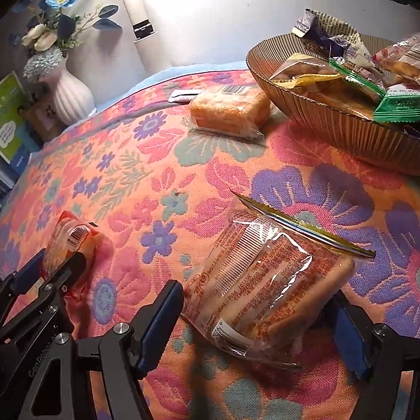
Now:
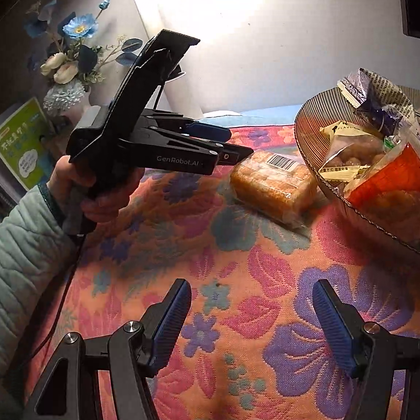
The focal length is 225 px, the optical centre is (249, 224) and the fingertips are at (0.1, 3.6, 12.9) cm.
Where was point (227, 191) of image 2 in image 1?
[189, 122]
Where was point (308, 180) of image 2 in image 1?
[260, 97]
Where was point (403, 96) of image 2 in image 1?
[349, 27]
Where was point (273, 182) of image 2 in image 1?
[228, 103]
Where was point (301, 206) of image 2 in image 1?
[255, 119]
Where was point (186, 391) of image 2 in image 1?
[143, 300]
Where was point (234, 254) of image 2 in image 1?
[193, 168]
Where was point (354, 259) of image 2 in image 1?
[307, 162]
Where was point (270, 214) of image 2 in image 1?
[227, 132]
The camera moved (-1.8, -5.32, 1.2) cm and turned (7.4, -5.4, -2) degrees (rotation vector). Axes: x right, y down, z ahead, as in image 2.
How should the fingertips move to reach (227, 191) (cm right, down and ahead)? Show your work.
Match in image 1: (189, 122)
Lens distortion: too large to triangulate
Depth ≈ 24.5 cm
Right of the camera = (x - centre x) * depth / focal length = (227 - 249) * 24.5 / 225 = -2.4 cm
Down from the camera = (y - centre y) * depth / focal length = (191 - 224) * 24.5 / 225 = -3.6 cm
Offset = (right, down, depth) - fingertips = (-2.4, -3.6, 24.5) - (0.1, 3.6, 12.9) = (-2.5, -7.2, 11.6) cm
Between the fingers? no
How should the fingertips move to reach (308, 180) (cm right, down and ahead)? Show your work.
Match in image 1: (260, 97)
Lens distortion: too large to triangulate
Depth ≈ 18.3 cm
Right of the camera ≈ 5.0 cm
Down from the camera ≈ -3.8 cm
Offset = (right, down, depth) - fingertips = (5.0, -3.8, 18.3) - (0.1, 3.6, 12.9) = (4.9, -7.4, 5.4) cm
Between the fingers? no
